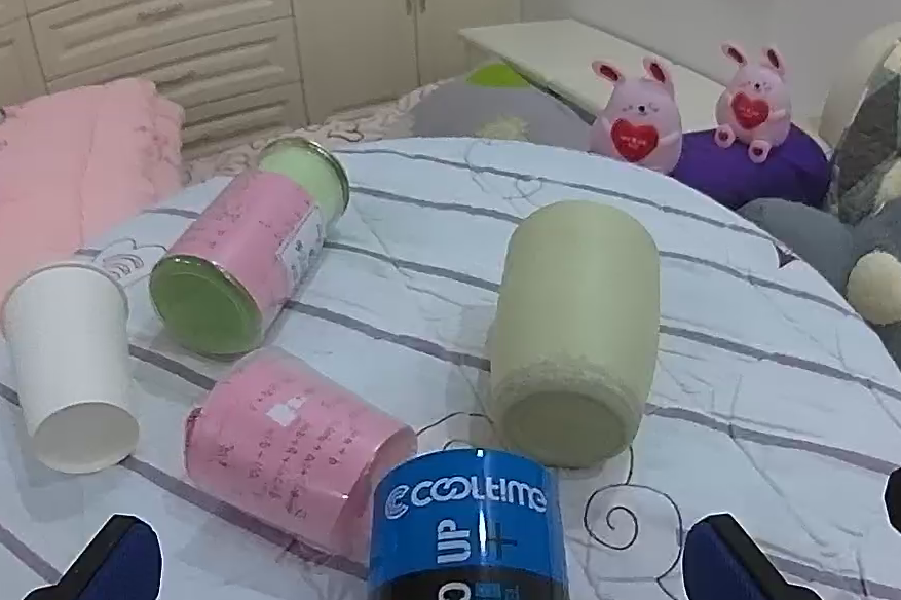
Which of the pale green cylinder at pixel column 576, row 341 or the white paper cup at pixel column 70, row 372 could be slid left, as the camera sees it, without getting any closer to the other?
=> the white paper cup
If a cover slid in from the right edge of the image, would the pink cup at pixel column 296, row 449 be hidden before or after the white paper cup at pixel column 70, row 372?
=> before
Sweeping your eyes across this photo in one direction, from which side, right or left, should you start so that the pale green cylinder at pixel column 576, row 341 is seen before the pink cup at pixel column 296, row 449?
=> right
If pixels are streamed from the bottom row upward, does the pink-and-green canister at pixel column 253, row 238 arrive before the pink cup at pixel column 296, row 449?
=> no
